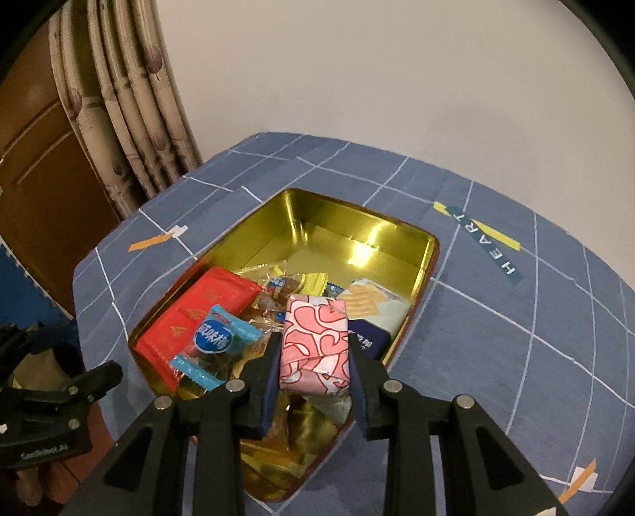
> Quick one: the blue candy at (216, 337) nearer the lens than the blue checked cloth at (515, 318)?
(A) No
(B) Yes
(B)
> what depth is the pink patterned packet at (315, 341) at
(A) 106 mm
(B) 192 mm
(A)
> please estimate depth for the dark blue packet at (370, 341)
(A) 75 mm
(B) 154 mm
(B)
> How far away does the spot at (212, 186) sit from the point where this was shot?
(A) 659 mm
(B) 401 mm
(B)
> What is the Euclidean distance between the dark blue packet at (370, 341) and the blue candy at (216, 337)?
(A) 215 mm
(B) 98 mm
(B)
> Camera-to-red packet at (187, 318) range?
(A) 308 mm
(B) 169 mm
(B)
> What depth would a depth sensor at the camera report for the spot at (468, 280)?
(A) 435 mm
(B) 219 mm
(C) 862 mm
(B)
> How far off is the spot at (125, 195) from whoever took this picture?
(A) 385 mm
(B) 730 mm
(B)
